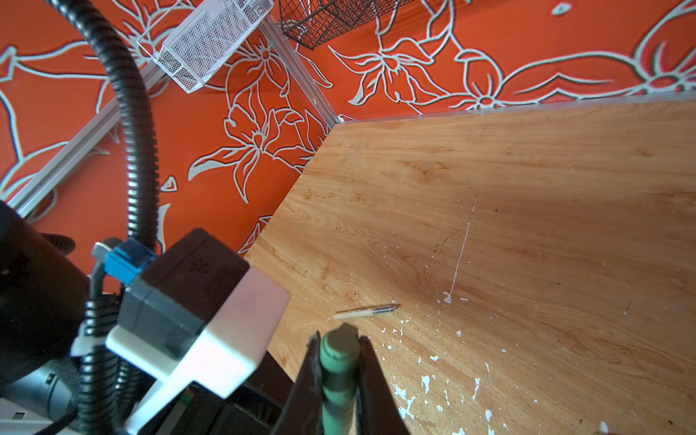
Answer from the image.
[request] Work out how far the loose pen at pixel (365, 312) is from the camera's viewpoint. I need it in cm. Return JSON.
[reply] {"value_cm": 40.4}
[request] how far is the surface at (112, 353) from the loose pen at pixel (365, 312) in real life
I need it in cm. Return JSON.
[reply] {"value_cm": 35.3}
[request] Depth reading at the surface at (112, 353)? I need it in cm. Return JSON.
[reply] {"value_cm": 9.4}
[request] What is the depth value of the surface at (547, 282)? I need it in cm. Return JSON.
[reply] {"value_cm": 30.0}
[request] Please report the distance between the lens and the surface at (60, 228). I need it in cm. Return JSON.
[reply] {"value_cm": 50.3}
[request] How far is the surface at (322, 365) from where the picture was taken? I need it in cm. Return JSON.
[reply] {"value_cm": 7.8}
